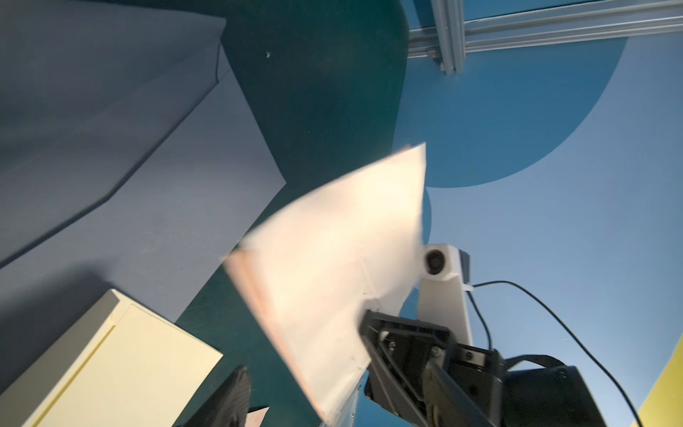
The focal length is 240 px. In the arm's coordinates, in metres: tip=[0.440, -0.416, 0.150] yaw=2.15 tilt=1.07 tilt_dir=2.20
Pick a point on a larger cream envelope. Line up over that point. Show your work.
Larger cream envelope: pixel (111, 369)
Spot straight below the gripper: (159, 274)
Error right in the image ≈ -0.038 m
Error up in the image ≈ -0.041 m
Image right, in the arm's axes = (cos(yaw), sin(yaw)) = (cos(2.15), sin(2.15)) = (-0.547, 0.837)
Image up, in the arm's axes = (-sin(yaw), cos(yaw)) = (-0.837, -0.547)
Move = error right * image right + error up * image up = -0.038 * (-0.547, 0.837) + (-0.041) * (-0.837, -0.547) = (0.055, -0.009) m
New position = tip + move = (0.440, -0.416) + (0.055, -0.009) = (0.495, -0.425) m
Length of the move = sqrt(0.055^2 + (-0.009)^2) = 0.056 m
Already lined up (within 0.02 m)? 0.056 >= 0.02, so no
